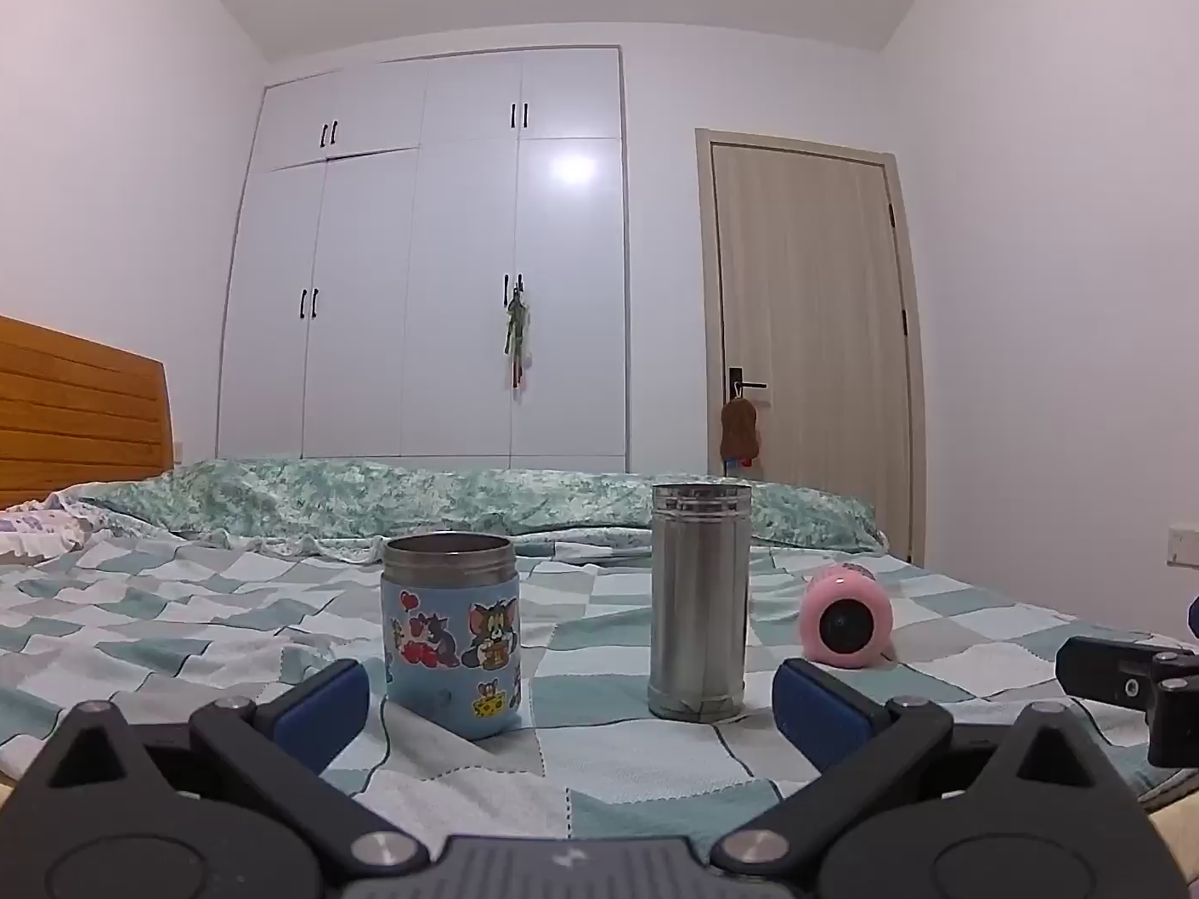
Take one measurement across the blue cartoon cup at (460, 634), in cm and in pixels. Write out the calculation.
True size ~ 8.0 cm
Endpoints: (383, 637), (520, 633)
Apparent size = sqrt((520 - 383)**2 + (637 - 633)**2) = 137 px
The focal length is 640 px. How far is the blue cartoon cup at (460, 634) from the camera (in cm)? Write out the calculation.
Depth = focal length * true size / apparent size = 640 * 8.0 / 137 = 37.4 cm
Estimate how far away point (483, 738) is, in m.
0.36
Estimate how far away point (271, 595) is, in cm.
73.8
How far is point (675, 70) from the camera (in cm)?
235.7
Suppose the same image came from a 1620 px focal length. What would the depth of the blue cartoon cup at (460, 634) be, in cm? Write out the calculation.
Depth = focal length * true size / apparent size = 1620 * 8.0 / 137 = 94.6 cm
